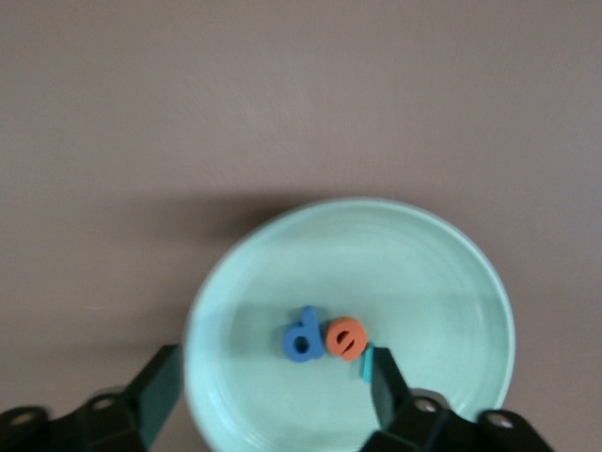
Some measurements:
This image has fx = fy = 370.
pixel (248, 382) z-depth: 244 mm.
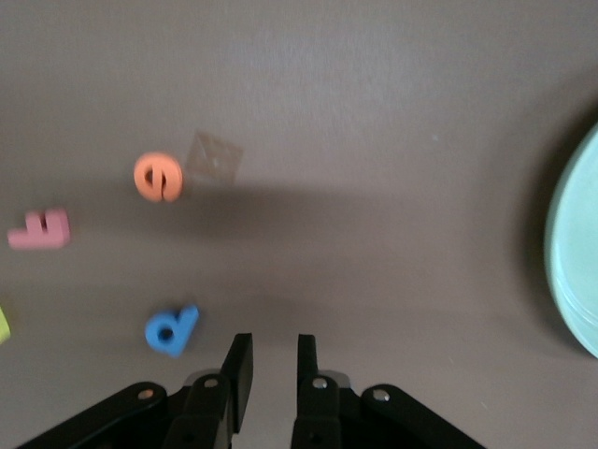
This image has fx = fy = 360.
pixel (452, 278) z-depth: 233 mm.
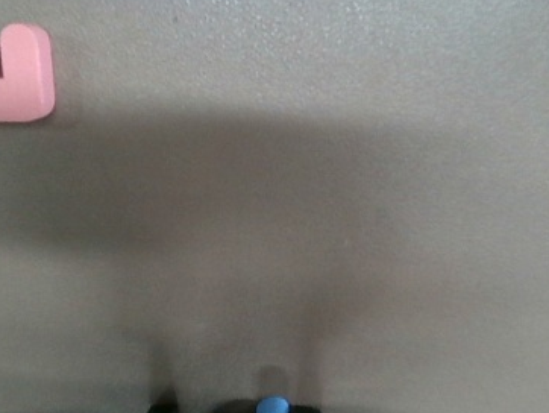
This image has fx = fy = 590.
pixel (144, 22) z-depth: 132 mm.
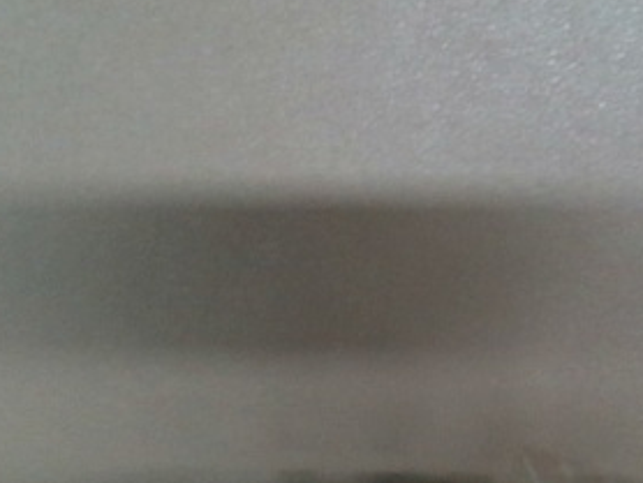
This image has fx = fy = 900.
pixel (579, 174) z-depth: 161 mm.
